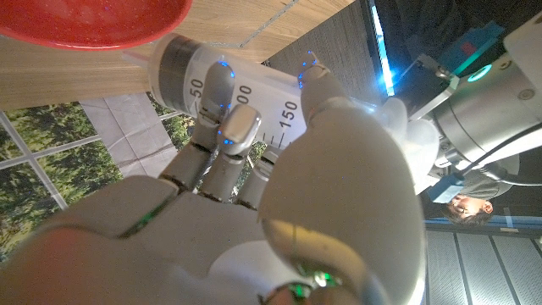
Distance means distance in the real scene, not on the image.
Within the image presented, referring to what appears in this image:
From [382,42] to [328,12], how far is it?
1.396 metres

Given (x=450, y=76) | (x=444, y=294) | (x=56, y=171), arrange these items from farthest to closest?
(x=444, y=294) > (x=56, y=171) > (x=450, y=76)

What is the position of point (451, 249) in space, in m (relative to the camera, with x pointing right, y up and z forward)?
(1.363, -0.641, 1.455)

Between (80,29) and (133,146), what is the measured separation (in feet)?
1.221

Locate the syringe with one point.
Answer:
(246, 88)

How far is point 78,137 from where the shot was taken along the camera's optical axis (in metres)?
0.437

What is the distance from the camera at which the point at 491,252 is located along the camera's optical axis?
54.44 inches

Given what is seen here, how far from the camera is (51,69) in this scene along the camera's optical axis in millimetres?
307

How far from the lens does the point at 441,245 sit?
1492 millimetres

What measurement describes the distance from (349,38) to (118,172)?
181.5 centimetres

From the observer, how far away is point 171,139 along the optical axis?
586 millimetres

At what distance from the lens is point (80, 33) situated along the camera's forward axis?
0.199m

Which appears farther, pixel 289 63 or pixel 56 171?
pixel 289 63

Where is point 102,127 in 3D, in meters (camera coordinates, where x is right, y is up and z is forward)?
(-0.426, 0.073, 0.471)

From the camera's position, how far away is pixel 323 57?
1686 millimetres

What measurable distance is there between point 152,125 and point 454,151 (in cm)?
64.7

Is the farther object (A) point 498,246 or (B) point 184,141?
(A) point 498,246

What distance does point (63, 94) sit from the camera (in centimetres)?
39.3
